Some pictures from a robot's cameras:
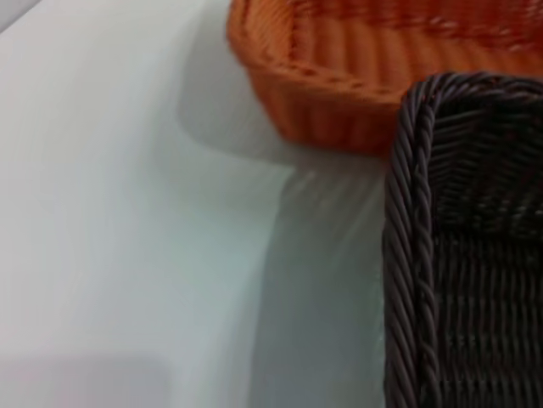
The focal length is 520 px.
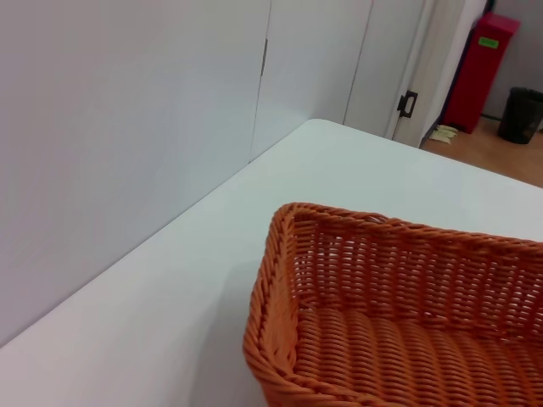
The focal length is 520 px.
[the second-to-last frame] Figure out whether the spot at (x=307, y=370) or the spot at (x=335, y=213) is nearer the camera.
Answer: spot at (x=307, y=370)
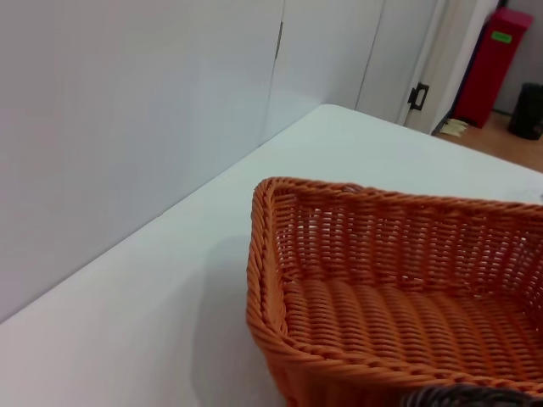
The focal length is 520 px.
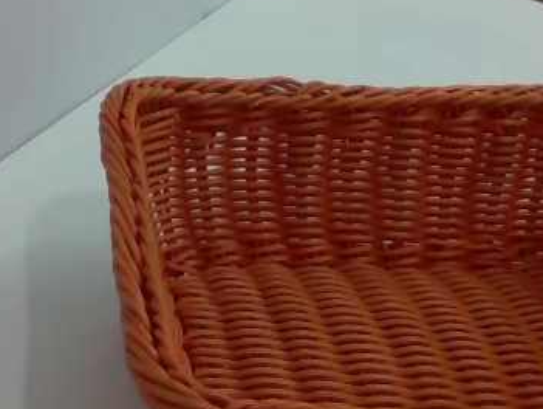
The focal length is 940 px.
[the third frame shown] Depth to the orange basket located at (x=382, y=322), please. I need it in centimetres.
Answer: 44.2
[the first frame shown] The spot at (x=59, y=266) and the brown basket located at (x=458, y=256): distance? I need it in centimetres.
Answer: 22.9
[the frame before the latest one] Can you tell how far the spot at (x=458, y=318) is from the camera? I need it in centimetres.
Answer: 46.5
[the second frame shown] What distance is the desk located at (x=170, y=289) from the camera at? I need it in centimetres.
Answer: 47.9
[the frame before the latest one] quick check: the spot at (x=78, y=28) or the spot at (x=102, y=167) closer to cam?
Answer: spot at (x=78, y=28)
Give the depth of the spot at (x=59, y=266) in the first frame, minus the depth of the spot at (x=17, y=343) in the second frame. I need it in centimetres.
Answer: -11.1
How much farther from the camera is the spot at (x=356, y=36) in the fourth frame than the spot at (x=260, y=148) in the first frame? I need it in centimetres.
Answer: 36.4
